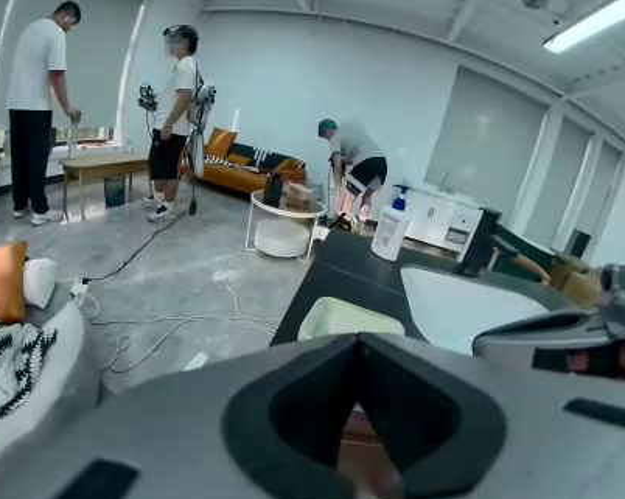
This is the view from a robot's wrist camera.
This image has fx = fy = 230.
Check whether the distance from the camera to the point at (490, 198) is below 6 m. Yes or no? Yes
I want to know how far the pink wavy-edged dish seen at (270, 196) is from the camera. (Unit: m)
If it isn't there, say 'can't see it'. can't see it
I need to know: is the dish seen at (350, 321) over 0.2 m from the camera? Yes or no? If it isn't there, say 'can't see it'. Yes
